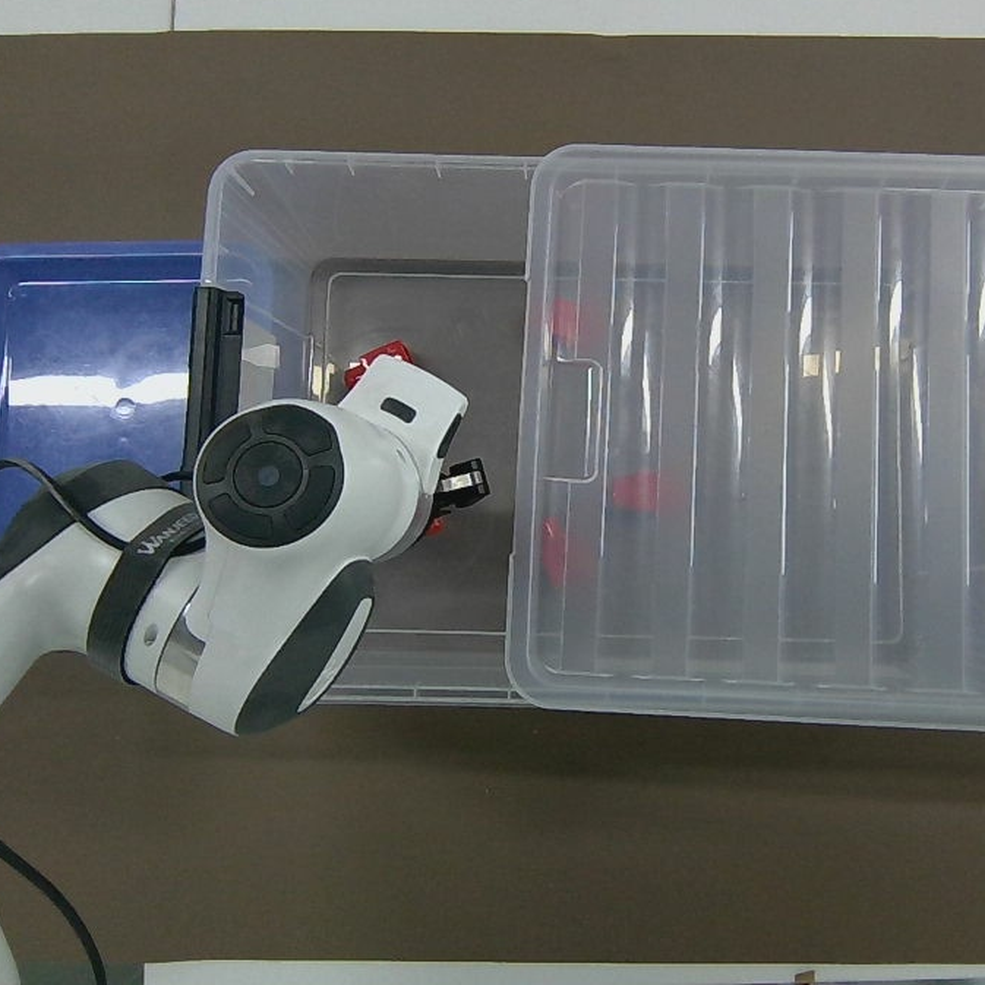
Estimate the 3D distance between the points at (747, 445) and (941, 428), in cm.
13.3
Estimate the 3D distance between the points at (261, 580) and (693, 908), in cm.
52.4
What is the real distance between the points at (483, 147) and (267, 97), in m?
0.20
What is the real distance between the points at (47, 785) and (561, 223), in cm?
61.5
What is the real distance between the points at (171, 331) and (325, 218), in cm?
16.5
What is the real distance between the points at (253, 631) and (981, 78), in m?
0.78
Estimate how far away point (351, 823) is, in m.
0.82
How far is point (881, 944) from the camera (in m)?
0.81
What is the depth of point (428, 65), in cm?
89.3
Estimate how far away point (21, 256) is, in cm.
84.9
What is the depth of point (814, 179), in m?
0.70
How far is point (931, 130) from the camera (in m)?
0.89
